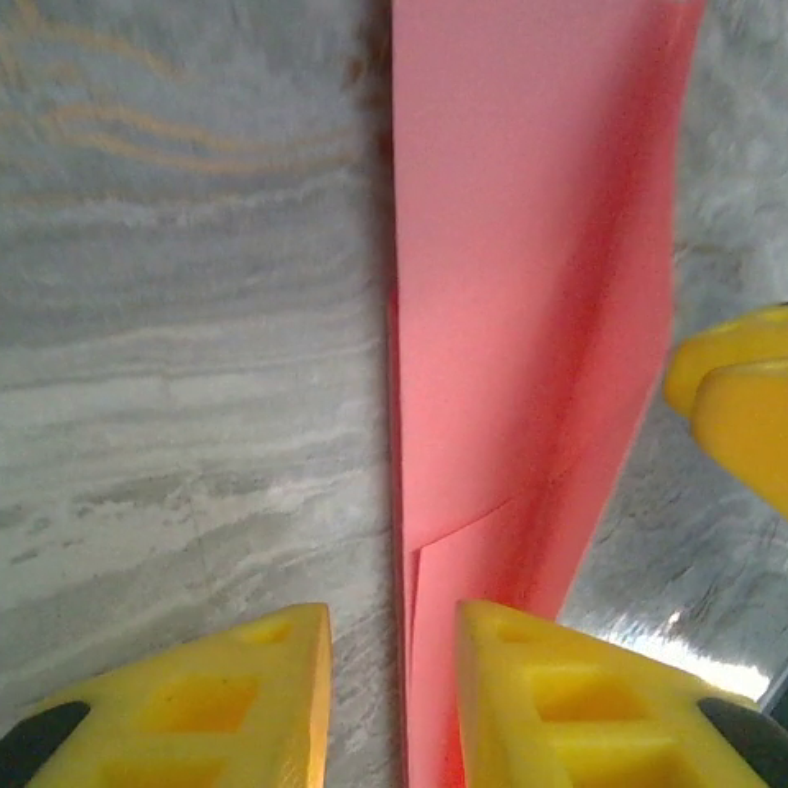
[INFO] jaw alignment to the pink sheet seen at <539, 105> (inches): 1.1 right, then 2.7 up
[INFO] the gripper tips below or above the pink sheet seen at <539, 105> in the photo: below
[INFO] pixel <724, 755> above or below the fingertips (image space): below
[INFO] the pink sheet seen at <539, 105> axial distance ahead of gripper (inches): 2.6
